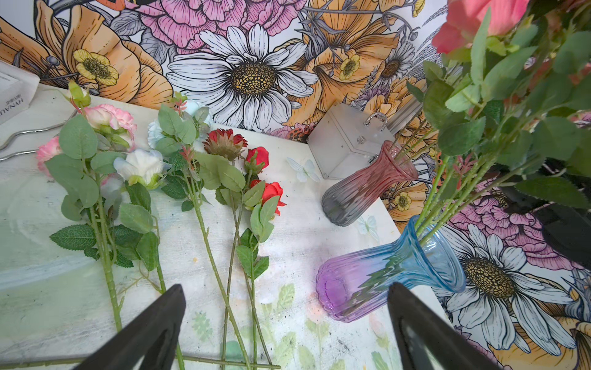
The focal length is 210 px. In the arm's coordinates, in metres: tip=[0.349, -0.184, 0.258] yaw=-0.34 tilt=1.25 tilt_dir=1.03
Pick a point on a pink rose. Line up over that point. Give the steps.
Pink rose: at (48, 150)
Spot straight below the gripper: (182, 347)
Error right in the image ≈ -0.224 m
Error up in the image ≈ 0.170 m
Image right, in the arm's axes = (cos(yaw), sin(yaw)) = (cos(-0.34), sin(-0.34)) = (0.943, -0.333)
Image up, in the arm's axes = (-sin(yaw), cos(yaw)) = (0.333, 0.943)
Move = error right · image right + error up · image up = -0.224 · (0.943, -0.333) + 0.170 · (0.333, 0.943) = (-0.155, 0.235) m
Target = tip + move = (0.349, -0.184) + (-0.155, 0.235) = (0.194, 0.051) m
Length of the move = √((-0.155)² + 0.235²) = 0.282 m
Lined up already (within 0.02 m)? 0.282 ≥ 0.02, so no
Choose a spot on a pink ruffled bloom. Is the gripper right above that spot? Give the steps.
Pink ruffled bloom: at (462, 25)
Spot straight below the gripper: (182, 347)
Error right in the image ≈ 0.126 m
Error up in the image ≈ 0.223 m
Image right, in the arm's axes = (cos(yaw), sin(yaw)) = (cos(-0.34), sin(-0.34)) = (0.943, -0.333)
Image up, in the arm's axes = (-sin(yaw), cos(yaw)) = (0.333, 0.943)
Move = error right · image right + error up · image up = 0.126 · (0.943, -0.333) + 0.223 · (0.333, 0.943) = (0.193, 0.168) m
Target = tip + move = (0.349, -0.184) + (0.193, 0.168) = (0.542, -0.016) m
Length of the move = √(0.193² + 0.168²) = 0.256 m
Lined up (within 0.02 m)? 0.256 ≥ 0.02, so no
